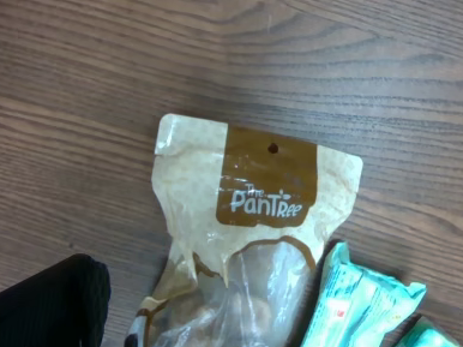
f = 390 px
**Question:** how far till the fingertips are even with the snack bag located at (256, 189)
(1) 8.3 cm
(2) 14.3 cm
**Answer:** 2

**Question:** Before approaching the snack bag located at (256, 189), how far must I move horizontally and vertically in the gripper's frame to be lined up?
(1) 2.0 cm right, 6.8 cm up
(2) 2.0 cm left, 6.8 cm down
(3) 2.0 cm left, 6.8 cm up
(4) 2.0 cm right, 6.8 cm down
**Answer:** 2

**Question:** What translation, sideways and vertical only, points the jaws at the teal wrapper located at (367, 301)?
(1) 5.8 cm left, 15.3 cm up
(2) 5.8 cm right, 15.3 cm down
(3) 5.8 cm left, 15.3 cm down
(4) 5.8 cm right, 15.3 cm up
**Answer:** 2

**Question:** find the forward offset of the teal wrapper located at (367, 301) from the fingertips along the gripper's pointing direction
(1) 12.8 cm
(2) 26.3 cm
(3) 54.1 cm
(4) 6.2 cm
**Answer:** 1

